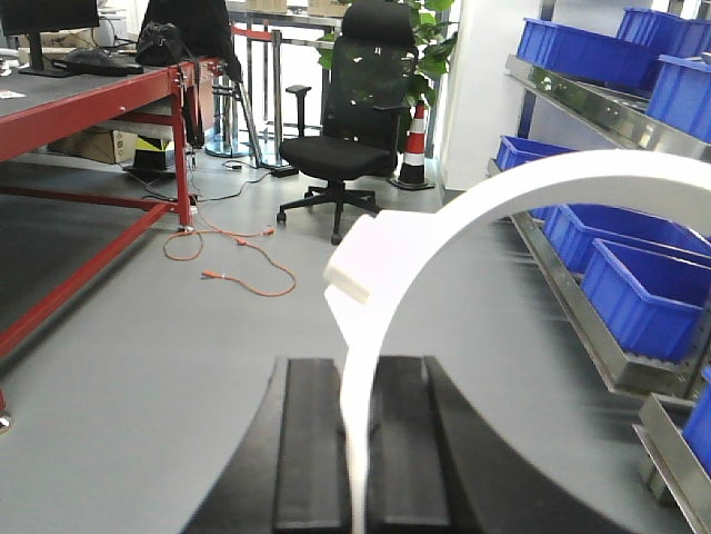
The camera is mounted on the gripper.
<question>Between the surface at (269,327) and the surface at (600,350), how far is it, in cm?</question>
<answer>110.0 cm.</answer>
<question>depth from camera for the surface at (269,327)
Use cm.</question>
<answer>202.1 cm.</answer>
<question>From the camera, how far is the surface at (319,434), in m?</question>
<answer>0.088 m.</answer>
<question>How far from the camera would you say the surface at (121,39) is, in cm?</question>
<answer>265.7 cm.</answer>
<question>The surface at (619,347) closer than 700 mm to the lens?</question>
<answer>No.</answer>
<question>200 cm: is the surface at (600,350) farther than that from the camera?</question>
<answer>No.</answer>
